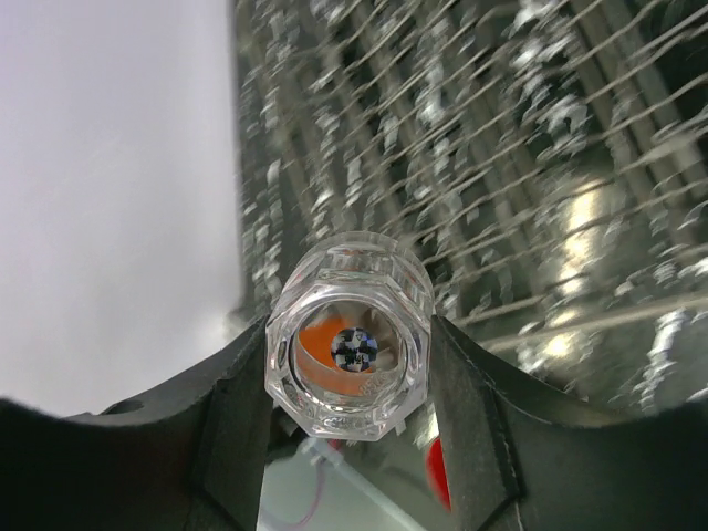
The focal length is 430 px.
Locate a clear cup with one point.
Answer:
[352, 337]

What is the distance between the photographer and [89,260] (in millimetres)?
669

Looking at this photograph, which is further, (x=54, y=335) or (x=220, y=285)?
(x=220, y=285)

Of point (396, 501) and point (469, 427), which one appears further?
point (396, 501)

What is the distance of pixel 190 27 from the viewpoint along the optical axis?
67.9cm

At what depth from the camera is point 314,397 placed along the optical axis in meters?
0.139

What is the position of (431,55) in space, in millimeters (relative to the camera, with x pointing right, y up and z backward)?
(70, 205, -411)

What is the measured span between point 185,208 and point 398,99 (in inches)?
18.18

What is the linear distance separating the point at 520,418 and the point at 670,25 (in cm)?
32.8

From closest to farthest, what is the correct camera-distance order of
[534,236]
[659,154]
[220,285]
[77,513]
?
[77,513]
[659,154]
[534,236]
[220,285]

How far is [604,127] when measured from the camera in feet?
1.033

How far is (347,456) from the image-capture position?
64.1 centimetres

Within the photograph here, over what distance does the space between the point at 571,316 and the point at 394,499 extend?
36.9cm

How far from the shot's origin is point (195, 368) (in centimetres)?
9.9

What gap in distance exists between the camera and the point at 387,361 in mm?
141

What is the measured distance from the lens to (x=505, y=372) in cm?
9.4

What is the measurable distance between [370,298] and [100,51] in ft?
2.241

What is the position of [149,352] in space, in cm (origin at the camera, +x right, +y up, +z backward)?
(-37.6, -14.8, -77.6)
